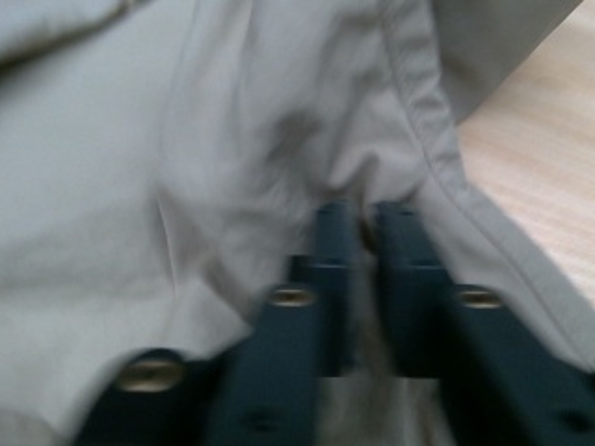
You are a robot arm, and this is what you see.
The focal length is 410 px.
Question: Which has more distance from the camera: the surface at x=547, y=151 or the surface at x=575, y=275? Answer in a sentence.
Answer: Of the surface at x=575, y=275 and the surface at x=547, y=151, the more remote from the camera is the surface at x=547, y=151.

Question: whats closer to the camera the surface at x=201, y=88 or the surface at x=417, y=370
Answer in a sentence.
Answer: Of the surface at x=201, y=88 and the surface at x=417, y=370, the shallower in depth is the surface at x=417, y=370.

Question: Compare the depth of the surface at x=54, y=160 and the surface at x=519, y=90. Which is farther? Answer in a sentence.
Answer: From the camera's viewpoint, the farther of the surface at x=54, y=160 and the surface at x=519, y=90 is the surface at x=519, y=90.

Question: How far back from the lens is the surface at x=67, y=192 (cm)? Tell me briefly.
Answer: The camera depth at the surface at x=67, y=192 is 12.3 centimeters.

